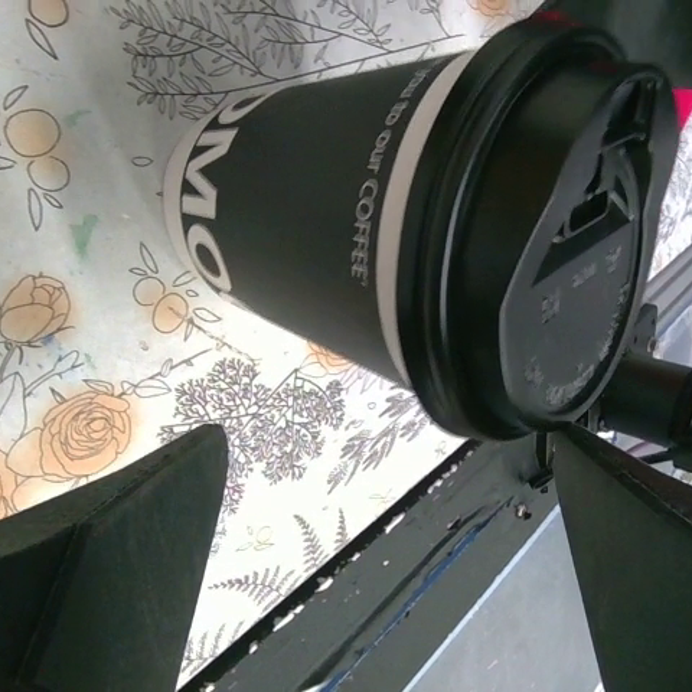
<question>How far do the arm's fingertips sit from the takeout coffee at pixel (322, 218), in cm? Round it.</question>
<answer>approx. 5cm</answer>
